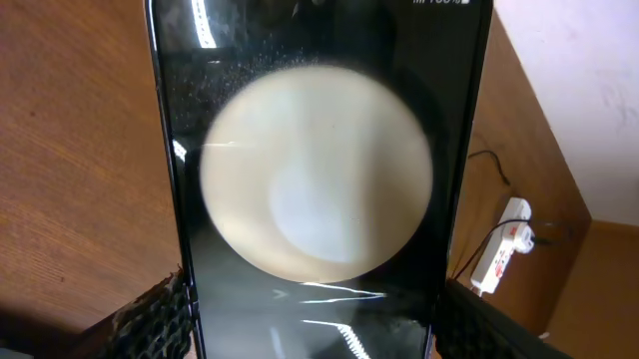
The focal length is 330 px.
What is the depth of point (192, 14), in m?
0.077
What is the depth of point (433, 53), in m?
0.080
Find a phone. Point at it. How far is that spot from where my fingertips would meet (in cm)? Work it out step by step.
Where the fingertips would meet: pixel (316, 294), depth ≈ 9.5 cm
Phone: pixel (316, 269), depth ≈ 9.4 cm
Forward = object depth - fingertip depth = 9.4 - 9.5 = -0.1 cm
Right of the fingertips ≈ 0.0 cm
Down from the fingertips ≈ -0.8 cm
Total distance = √(forward² + right² + down²) = √((-0.1)² + 0.0² + (-0.8)²) = 0.8 cm
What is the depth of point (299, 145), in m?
0.084
